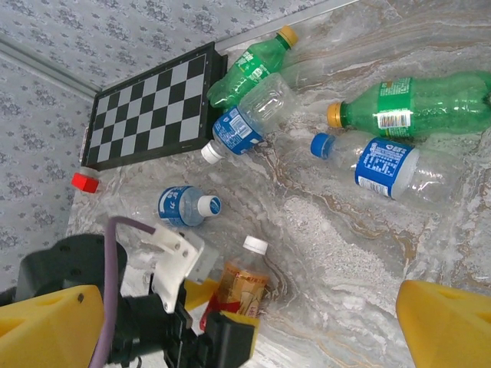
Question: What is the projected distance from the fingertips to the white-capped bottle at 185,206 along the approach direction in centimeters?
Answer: Along the gripper's pointing direction, the white-capped bottle at 185,206 lies ahead of the fingertips by 31.3 centimeters.

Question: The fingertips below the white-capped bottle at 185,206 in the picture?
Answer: Yes.

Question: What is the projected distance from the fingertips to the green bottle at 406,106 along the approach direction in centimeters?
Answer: Along the gripper's pointing direction, the green bottle at 406,106 lies ahead of the fingertips by 23.6 centimeters.

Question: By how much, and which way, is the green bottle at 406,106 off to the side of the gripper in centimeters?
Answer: Seen from the wrist camera, the green bottle at 406,106 is offset from the fingertips by 16.2 centimeters to the right.

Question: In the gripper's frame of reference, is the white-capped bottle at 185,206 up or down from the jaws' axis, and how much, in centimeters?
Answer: For the arm to point straight at the white-capped bottle at 185,206, its up/down shift in gripper coordinates is 14.4 centimeters down.

